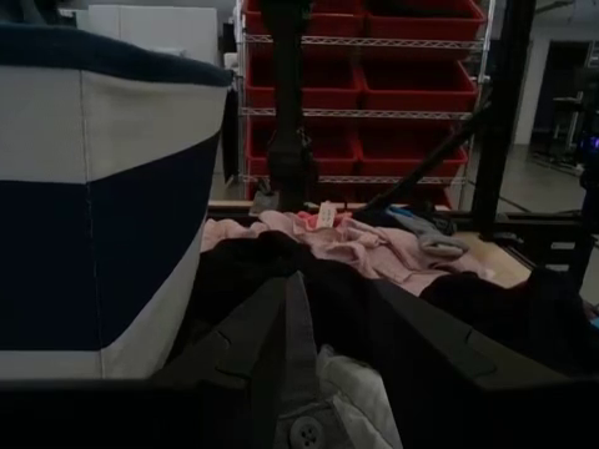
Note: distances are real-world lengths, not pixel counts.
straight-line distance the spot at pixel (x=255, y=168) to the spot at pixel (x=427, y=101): 0.95 m
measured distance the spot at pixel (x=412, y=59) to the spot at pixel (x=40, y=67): 2.32 m
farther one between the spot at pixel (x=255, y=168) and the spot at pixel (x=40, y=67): the spot at pixel (x=255, y=168)
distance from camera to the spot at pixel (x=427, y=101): 2.07 m
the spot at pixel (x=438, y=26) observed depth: 2.05 m
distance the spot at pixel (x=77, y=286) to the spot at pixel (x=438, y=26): 2.31 m
